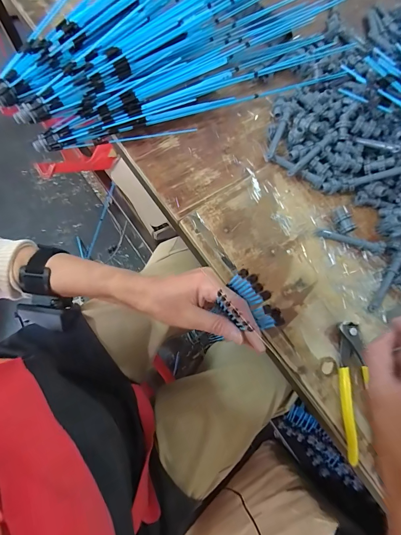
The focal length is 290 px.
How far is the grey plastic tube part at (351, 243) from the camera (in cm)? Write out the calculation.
Edges: (315, 234), (385, 249)
True span ~ 10.3 cm
Span in the image = sqrt((385 - 315)**2 + (249 - 234)**2) = 72 px
Depth = focal length * true span / span in the image = 290 * 10.3 / 72 = 41.5 cm
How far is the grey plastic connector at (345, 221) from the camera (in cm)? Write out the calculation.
Edges: (336, 207), (348, 233)
True span ~ 4.1 cm
Span in the image = sqrt((348 - 336)**2 + (233 - 207)**2) = 29 px
Depth = focal length * true span / span in the image = 290 * 4.1 / 29 = 41.0 cm
